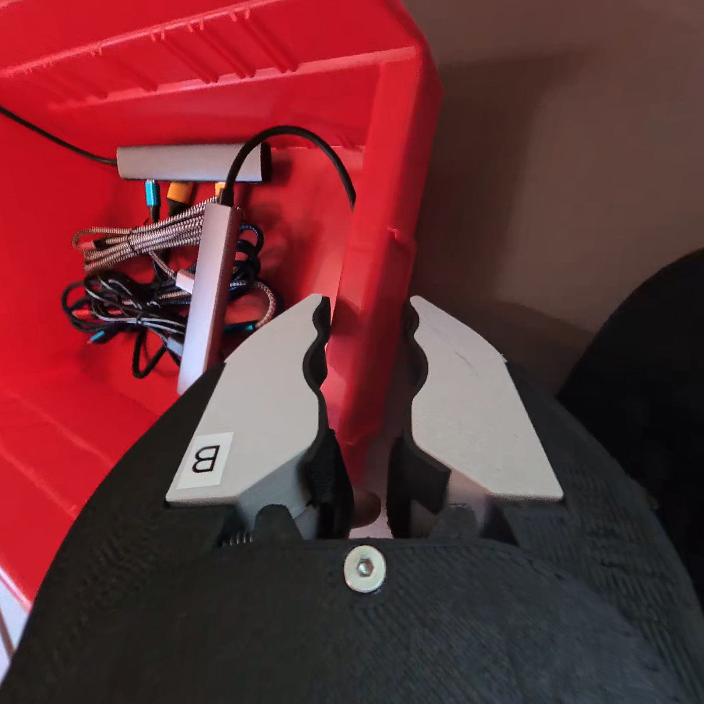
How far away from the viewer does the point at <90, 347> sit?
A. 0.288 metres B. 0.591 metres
A.

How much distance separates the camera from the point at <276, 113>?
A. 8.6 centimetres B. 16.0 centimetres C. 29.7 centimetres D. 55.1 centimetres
B.

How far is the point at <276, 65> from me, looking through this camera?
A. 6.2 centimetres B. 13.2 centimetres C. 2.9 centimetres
B.

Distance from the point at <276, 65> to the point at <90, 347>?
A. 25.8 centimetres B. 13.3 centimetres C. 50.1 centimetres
A.

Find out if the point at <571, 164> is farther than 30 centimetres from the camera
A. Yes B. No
B.

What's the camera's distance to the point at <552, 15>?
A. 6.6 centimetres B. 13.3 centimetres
B.

